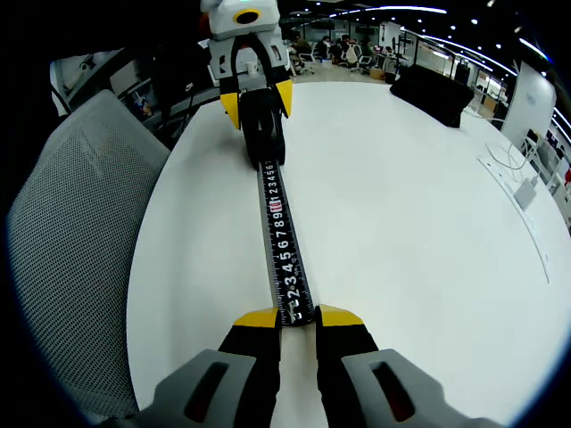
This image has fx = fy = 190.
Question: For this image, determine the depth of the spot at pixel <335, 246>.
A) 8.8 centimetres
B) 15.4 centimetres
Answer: B

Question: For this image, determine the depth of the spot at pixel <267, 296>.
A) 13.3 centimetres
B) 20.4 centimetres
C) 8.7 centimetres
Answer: A

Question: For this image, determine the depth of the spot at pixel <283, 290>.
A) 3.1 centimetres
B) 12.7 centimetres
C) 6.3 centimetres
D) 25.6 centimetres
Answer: B

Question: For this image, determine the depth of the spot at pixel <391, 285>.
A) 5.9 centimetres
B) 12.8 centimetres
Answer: B

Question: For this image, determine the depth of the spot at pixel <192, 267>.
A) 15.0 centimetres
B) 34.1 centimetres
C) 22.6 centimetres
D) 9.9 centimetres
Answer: A

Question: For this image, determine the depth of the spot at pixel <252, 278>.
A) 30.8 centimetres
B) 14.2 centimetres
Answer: B

